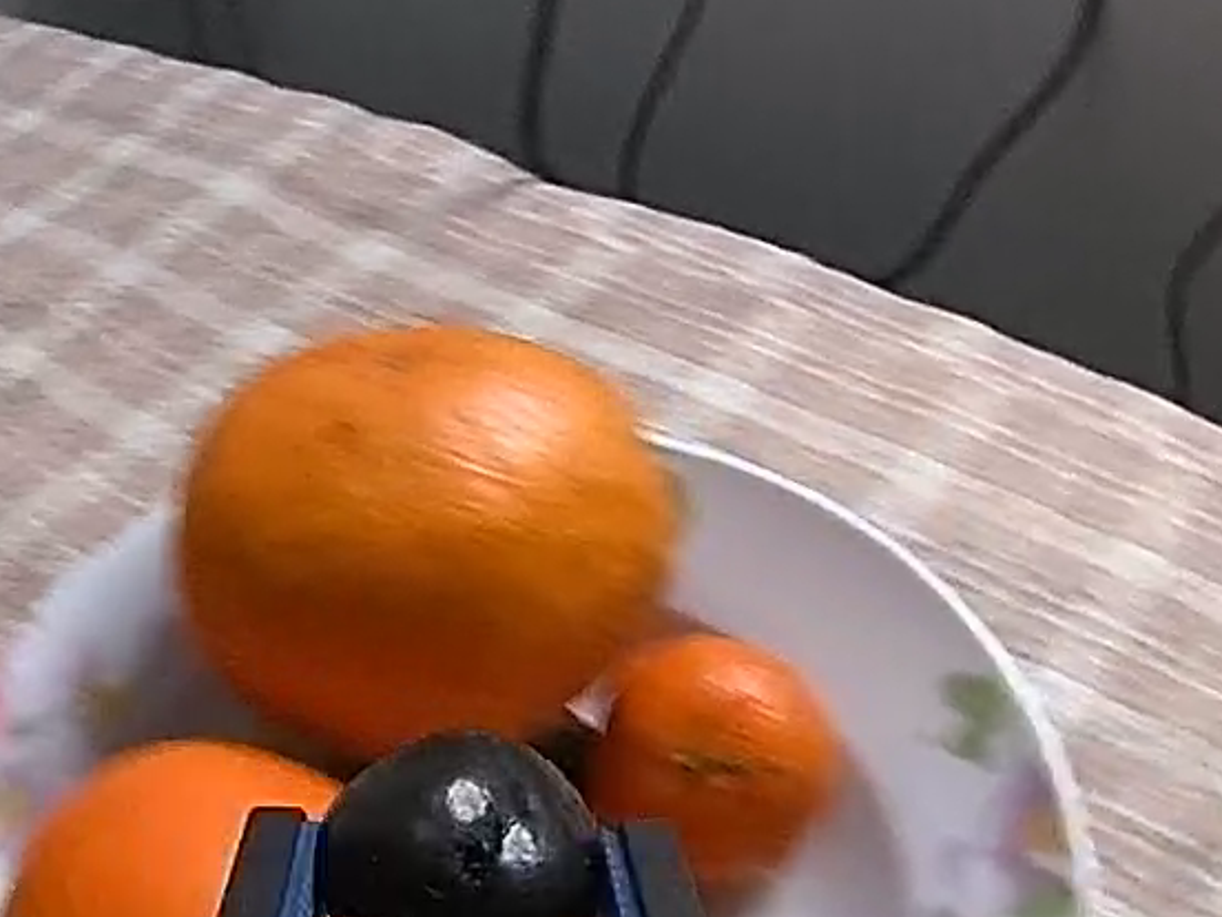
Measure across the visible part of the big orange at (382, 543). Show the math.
Actual size ≈ 6.9 cm
Edges: (177, 577), (673, 495)
Apparent size = sqrt((673 - 177)^2 + (577 - 495)^2) = 503 px
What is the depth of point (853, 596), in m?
0.215
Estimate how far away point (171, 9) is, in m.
0.641
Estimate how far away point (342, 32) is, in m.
0.580
